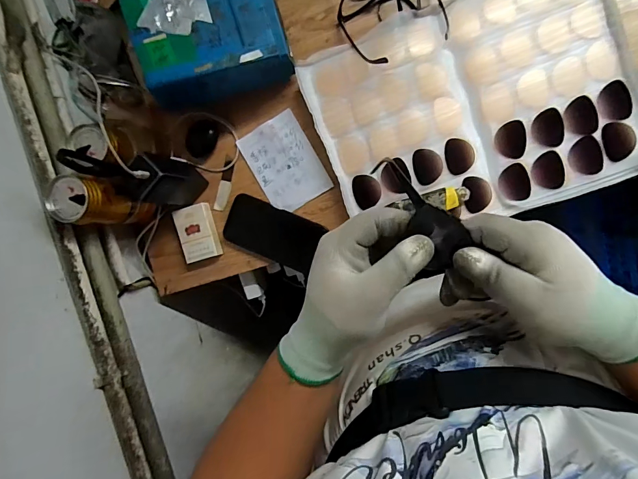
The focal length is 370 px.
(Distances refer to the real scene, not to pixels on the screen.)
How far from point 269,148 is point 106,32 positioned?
31.8cm

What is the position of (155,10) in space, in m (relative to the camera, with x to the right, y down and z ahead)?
(-0.212, -0.298, 0.489)

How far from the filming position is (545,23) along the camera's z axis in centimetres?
47.7

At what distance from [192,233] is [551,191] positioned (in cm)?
55.2

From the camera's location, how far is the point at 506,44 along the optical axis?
1.599 ft

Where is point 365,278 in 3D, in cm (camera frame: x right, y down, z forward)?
(3.4, 2.8, 26.1)

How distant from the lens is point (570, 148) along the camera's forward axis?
0.484 meters

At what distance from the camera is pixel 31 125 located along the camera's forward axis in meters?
0.514

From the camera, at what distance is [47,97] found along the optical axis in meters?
0.547

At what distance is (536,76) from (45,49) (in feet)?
2.341

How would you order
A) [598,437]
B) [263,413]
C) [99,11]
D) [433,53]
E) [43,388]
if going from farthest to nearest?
1. [99,11]
2. [433,53]
3. [43,388]
4. [263,413]
5. [598,437]

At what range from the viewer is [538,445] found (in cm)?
21.9

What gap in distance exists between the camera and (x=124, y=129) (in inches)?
23.20

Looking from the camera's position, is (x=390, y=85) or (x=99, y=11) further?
(x=99, y=11)

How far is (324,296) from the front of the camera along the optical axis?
269 mm

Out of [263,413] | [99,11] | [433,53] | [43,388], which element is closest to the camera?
[263,413]

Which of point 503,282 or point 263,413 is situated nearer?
point 503,282

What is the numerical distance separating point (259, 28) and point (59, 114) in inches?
12.82

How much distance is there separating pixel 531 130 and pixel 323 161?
0.300 metres

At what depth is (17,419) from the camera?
1.380 feet

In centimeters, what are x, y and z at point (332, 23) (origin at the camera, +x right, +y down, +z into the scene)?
(2.3, -33.4, 56.6)

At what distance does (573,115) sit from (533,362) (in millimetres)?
378

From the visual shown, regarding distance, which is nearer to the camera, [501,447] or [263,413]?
[501,447]
